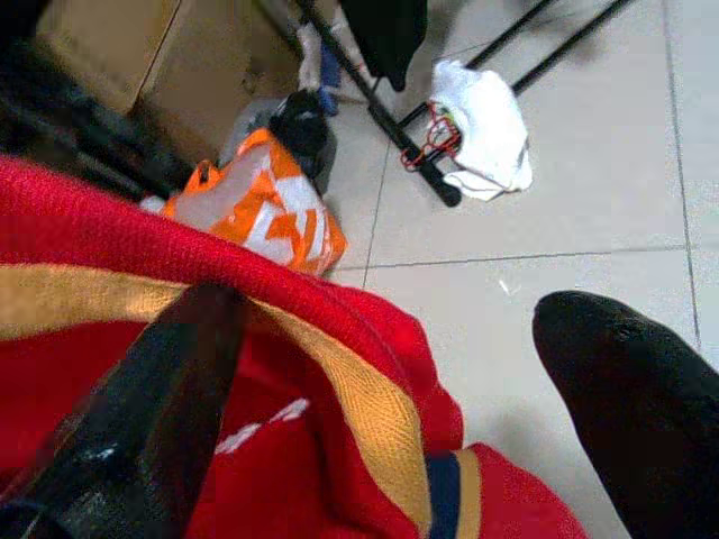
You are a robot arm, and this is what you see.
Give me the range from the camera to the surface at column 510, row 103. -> 84.8 cm
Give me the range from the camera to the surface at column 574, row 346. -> 8.7 cm
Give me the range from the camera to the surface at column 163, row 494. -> 6.1 cm
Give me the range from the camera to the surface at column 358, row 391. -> 10.9 cm
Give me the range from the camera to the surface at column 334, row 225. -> 96.5 cm
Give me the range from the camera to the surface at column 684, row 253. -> 65.6 cm
